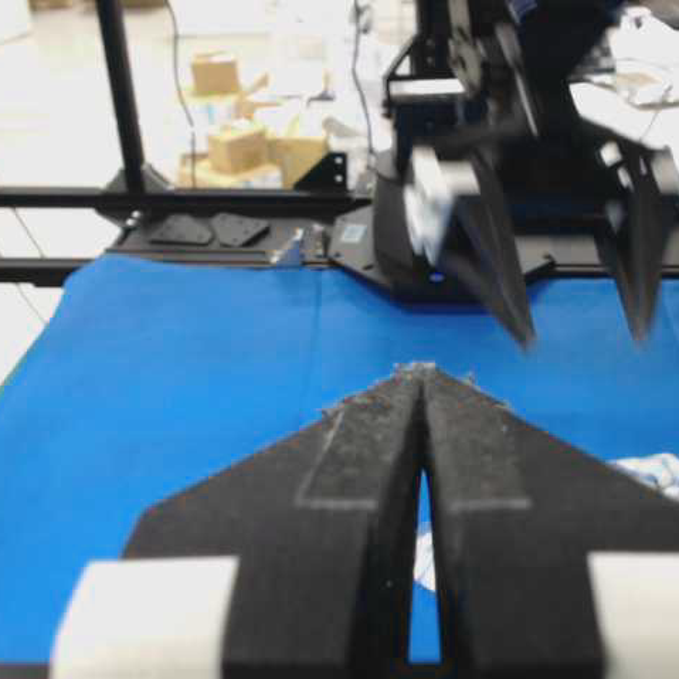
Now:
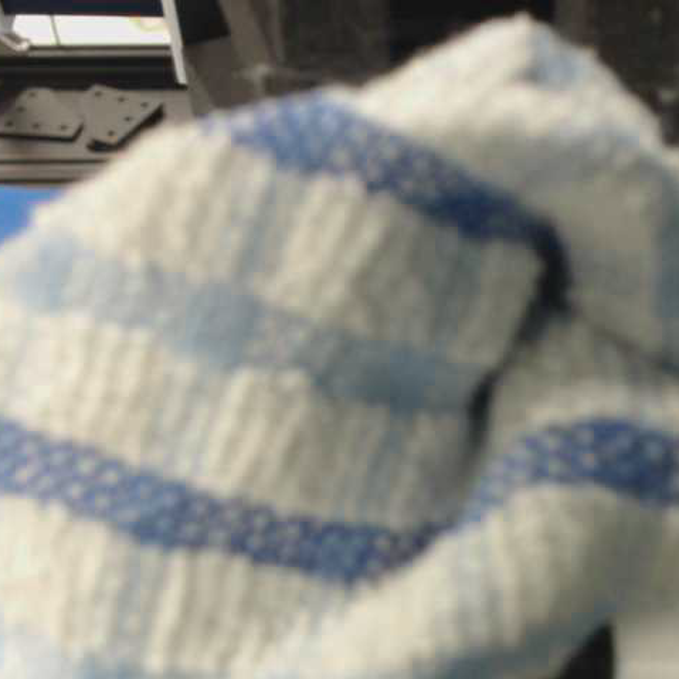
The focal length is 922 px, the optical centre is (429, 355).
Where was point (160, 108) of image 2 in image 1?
[268, 227]
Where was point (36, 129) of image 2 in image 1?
[180, 238]
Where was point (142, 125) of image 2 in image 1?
[257, 236]
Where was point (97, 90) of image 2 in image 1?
[222, 215]
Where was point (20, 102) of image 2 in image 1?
[168, 223]
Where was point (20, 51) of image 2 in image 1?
[169, 191]
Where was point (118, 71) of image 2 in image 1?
[238, 205]
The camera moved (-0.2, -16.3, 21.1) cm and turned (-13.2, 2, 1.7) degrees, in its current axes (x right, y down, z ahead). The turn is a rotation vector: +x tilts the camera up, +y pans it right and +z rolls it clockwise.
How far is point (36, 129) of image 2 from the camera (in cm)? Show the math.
In image 1: (180, 238)
Lens distortion: small
Corrected for the turn = (180, 238) rotated by (13.2, -2, -1.7) degrees = (123, 18)
Shift in y = 18 − 129 = -111 px
Pixels from centre = 18 − 355 = -337 px
Depth = (focal length × move down − pixels from centre × move ahead) / shift = (922 × (-16.3) − (-337) × 21.1) / (-111) = (-15028.6 − (-7110.7)) / (-111) = -7917.9 / (-111) = 71.3 cm
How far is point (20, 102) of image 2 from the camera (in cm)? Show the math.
In image 1: (168, 223)
Lens distortion: small
Corrected for the turn = (168, 223) rotated by (13.2, -2, -1.7) degrees = (108, 1)
Shift in y = 1 − 102 = -101 px
Pixels from centre = 1 − 355 = -354 px
Depth = (focal length × move down − pixels from centre × move ahead) / shift = (922 × (-16.3) − (-354) × 21.1) / (-101) = (-15028.6 − (-7469.4)) / (-101) = -7559.2 / (-101) = 74.8 cm
